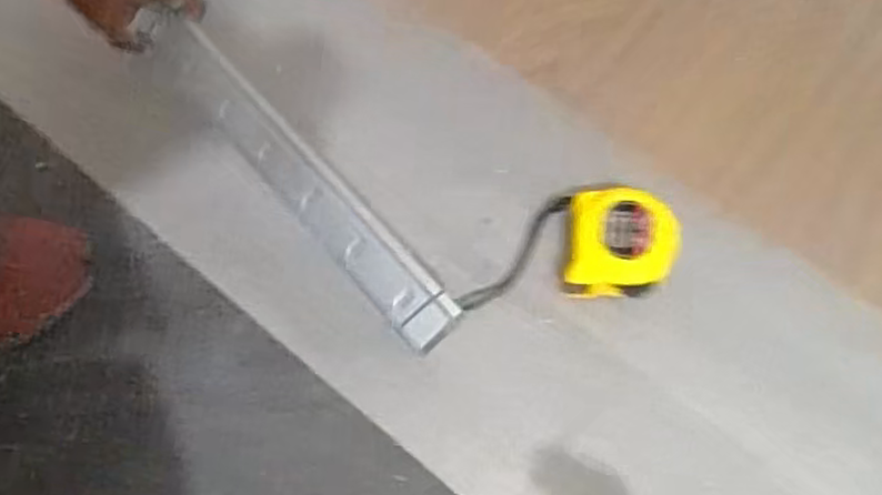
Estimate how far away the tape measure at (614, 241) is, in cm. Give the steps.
Endpoints: (568, 241), (681, 241)
Real span ≈ 8.5 cm
Span in the image = 681 - 568 = 113 px
Focal length ≈ 800 px
Depth = focal length · real span / span in the image = 800 · 8.5 / 113 = 60.2 cm
